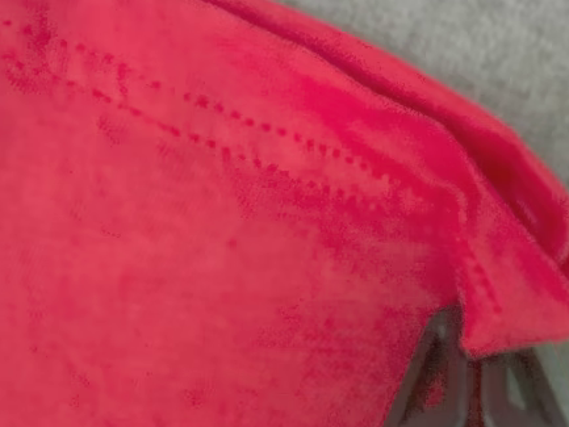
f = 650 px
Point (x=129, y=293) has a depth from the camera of 12.4 centimeters.
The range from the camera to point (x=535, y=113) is 10.4 centimeters.
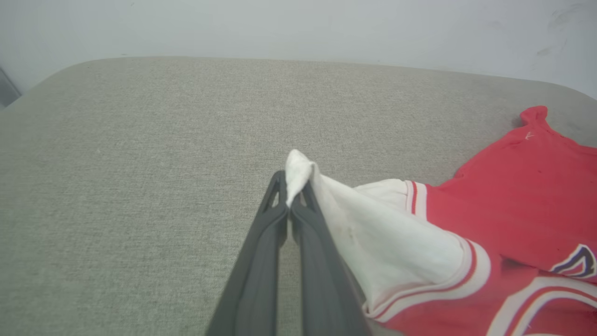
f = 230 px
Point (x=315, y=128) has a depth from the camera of 26.4 centimeters.
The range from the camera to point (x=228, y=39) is 53.1 centimeters.
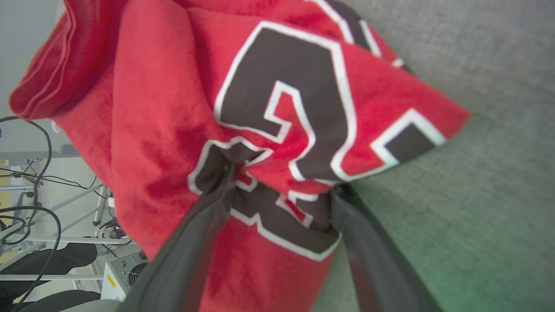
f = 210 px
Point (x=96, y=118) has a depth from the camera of 11.8 centimeters.
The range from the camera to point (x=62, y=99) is 11.2 centimeters.
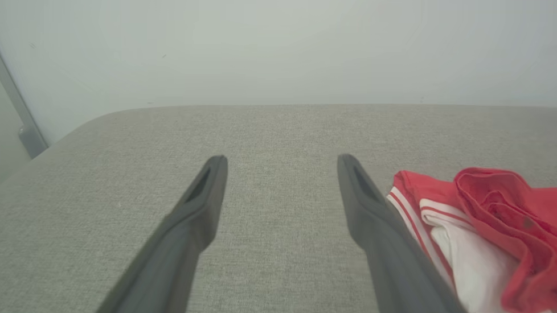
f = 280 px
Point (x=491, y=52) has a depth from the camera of 54.0 centimeters.
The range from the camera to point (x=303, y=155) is 32.8 centimeters.
